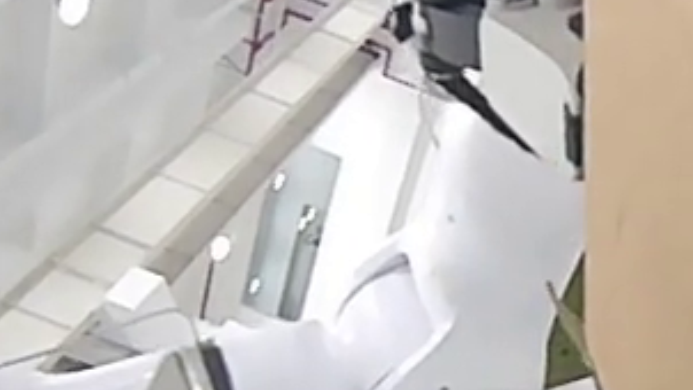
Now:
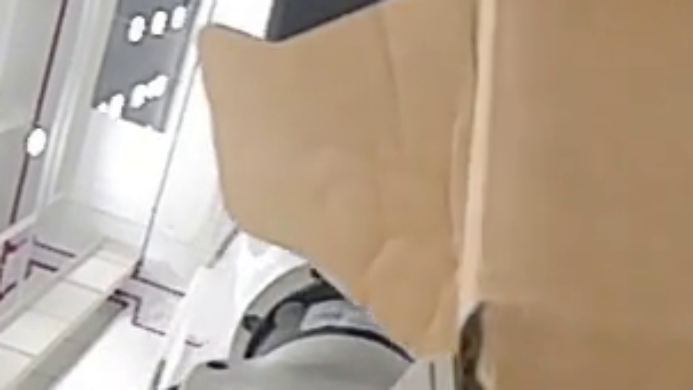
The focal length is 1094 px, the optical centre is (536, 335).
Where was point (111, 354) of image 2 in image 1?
[362, 104]
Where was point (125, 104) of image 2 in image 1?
out of view
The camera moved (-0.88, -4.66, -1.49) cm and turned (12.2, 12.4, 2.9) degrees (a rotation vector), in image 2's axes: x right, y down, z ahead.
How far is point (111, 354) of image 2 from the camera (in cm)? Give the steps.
Same point in image 1: (362, 104)
Lens distortion: small
With the camera's turn undone = (362, 104) rotated by (-12.2, -12.4, -2.9) degrees = (106, 350)
Shift in x = 106 - 111 = -5 px, too small to triangulate
Depth by eye: about 669.5 cm
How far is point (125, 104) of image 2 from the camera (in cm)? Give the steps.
Same point in image 1: out of view, so can't triangulate
Depth by eye: about 693.9 cm
